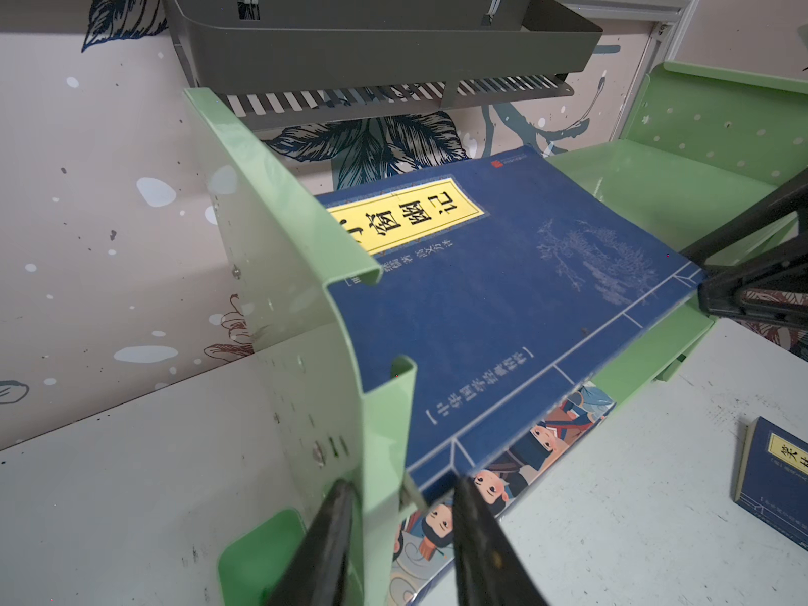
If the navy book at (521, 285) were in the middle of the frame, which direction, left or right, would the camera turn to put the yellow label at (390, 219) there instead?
Left
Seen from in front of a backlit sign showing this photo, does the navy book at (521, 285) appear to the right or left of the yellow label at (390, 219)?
Right
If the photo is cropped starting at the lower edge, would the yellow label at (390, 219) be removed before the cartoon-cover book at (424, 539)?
No
